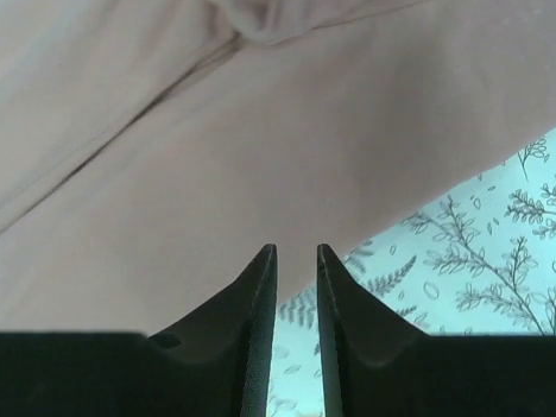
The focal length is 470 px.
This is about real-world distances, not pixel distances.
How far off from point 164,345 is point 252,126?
16.6 cm

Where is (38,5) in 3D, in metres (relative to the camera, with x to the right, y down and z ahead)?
(-0.118, -0.100, 0.230)

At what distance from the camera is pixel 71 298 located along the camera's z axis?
0.278m

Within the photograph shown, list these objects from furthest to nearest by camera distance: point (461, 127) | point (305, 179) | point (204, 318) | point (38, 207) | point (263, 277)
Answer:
1. point (38, 207)
2. point (305, 179)
3. point (461, 127)
4. point (263, 277)
5. point (204, 318)

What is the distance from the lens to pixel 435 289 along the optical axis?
0.773 feet

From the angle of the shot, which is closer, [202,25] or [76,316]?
[202,25]

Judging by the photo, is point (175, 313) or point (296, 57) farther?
point (175, 313)

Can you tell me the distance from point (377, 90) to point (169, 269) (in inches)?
5.71

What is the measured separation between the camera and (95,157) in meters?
0.249

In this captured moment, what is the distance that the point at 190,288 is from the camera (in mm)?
262

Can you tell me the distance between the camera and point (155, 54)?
0.226 meters

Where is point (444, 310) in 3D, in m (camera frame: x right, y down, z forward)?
(0.086, 0.053, 0.238)

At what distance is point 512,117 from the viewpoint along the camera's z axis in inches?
8.05

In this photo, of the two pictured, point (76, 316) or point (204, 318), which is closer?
point (204, 318)

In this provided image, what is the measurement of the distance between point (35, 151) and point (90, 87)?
0.164ft

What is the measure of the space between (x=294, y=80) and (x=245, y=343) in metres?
0.165

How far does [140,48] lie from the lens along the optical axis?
0.227 metres

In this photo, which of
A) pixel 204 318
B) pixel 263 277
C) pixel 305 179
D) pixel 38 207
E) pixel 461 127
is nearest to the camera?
pixel 204 318

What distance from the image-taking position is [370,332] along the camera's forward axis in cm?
8.0

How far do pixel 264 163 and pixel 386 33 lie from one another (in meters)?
0.083

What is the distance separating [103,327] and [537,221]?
0.243m

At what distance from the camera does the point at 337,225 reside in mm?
235

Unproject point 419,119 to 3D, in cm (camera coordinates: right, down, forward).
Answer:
(6.6, -4.1, 21.2)
